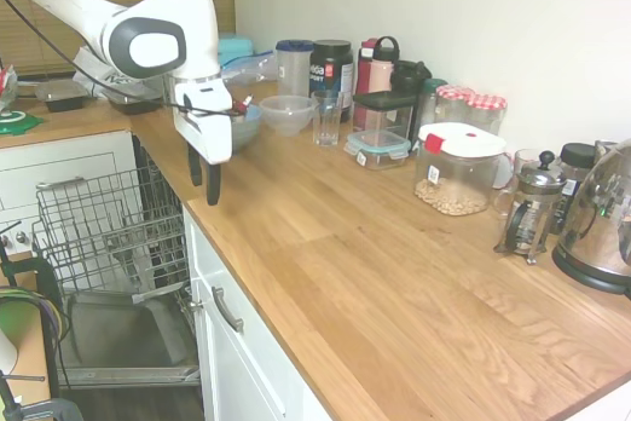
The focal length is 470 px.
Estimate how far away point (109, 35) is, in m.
0.655
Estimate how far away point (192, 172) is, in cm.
89.2
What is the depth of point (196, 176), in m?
0.899
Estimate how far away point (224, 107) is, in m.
0.727
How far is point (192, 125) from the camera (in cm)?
78.8
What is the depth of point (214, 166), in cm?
79.5
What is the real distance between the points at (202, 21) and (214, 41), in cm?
3.8
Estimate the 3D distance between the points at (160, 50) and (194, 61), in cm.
6.5
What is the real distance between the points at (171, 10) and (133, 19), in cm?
5.9
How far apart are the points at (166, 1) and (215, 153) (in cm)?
22.7
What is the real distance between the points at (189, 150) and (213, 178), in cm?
10.1
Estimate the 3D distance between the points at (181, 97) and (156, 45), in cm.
9.5
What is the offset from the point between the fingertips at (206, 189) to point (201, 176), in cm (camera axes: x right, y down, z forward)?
-1.4, -2.7, 2.9
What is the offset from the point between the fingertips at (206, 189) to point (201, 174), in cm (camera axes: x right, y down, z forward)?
-1.3, -2.9, 2.8
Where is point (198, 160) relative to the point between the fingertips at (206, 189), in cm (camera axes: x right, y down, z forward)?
-1.5, -5.5, 1.2
